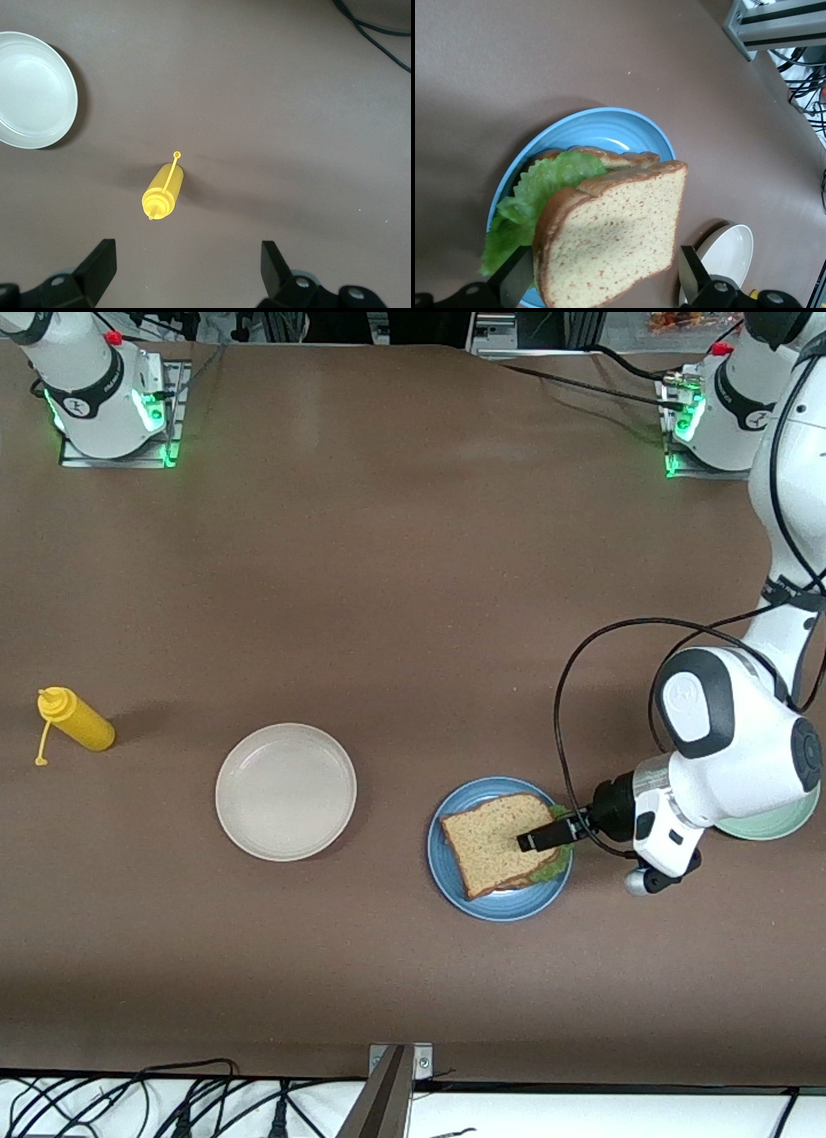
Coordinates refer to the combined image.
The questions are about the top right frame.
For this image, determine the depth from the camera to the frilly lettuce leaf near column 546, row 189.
18.0 centimeters.
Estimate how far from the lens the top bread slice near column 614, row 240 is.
I'd say 17.4 centimeters.
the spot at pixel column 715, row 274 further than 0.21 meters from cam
Yes.
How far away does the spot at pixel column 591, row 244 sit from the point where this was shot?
16.3 centimeters from the camera.
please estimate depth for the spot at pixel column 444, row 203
About 17.8 centimeters from the camera.
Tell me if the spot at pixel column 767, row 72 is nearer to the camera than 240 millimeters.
No.
